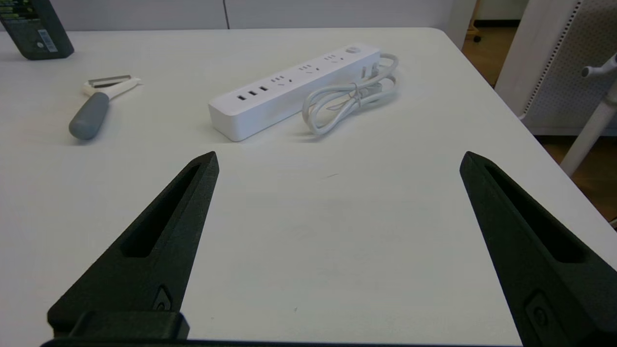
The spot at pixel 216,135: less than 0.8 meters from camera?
yes
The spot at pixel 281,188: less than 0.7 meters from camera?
yes
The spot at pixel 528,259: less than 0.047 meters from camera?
no
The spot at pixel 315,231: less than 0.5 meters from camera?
yes
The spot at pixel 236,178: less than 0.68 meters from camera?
yes
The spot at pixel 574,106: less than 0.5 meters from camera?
no
